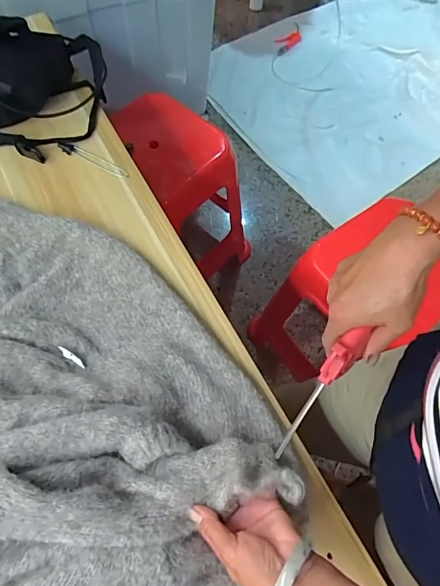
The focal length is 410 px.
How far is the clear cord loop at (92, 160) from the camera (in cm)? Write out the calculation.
Endpoints: (58, 144), (128, 175)
Actual size ≈ 13.1 cm
Size in pixels = √((128 − 58)² + (175 − 144)²) = 77 px
Depth = focal length × actual size ÷ size in pixels = 410 × 13.1 ÷ 77 = 69.8 cm
